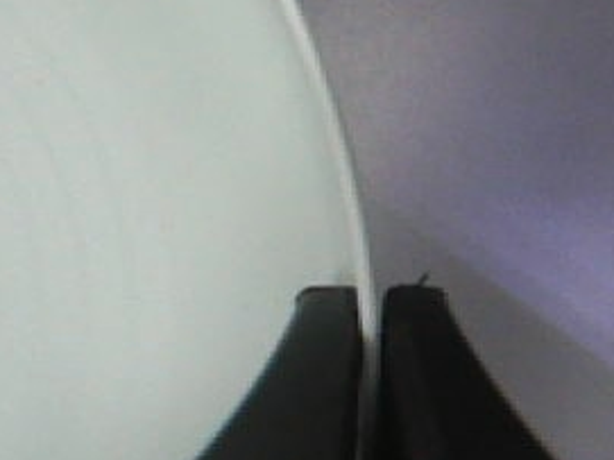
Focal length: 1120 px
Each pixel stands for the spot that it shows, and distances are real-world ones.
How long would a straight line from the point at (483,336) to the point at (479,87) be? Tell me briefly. Approximately 25.9 cm.
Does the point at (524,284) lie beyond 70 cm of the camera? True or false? true
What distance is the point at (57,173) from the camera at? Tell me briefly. It's roughly 14.6 cm from the lens.
